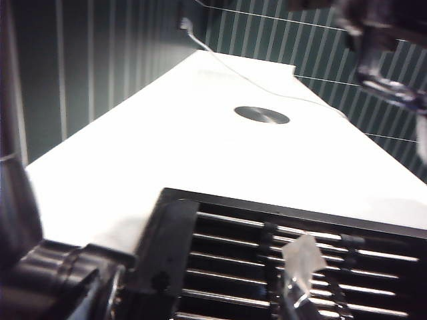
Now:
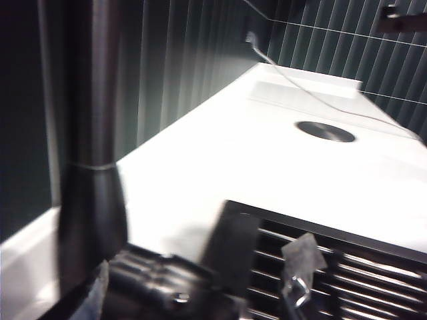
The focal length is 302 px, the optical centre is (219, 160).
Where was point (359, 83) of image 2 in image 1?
[294, 67]
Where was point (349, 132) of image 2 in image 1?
[285, 114]
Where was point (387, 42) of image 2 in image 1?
[317, 27]
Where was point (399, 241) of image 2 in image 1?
[326, 210]
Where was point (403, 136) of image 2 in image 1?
[334, 116]
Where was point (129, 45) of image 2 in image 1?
[41, 32]
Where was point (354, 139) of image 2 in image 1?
[289, 120]
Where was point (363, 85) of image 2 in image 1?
[298, 69]
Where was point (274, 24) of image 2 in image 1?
[210, 10]
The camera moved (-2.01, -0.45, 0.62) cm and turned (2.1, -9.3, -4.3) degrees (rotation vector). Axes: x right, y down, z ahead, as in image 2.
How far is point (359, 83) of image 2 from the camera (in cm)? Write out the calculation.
Same point in image 1: (294, 67)
Lens distortion: small
Corrected for the turn = (294, 67) rotated by (-2.1, 9.3, 4.3) degrees = (354, 82)
Parallax in x = 354 - 359 = -5 px, too small to triangulate
Estimated depth ≈ 176.2 cm
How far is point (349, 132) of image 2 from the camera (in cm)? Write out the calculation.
Same point in image 1: (285, 114)
Lens distortion: small
Corrected for the turn = (285, 114) rotated by (-2.1, 9.3, 4.3) degrees = (341, 130)
Parallax in x = 341 - 349 = -8 px, too small to triangulate
Estimated depth ≈ 88.1 cm
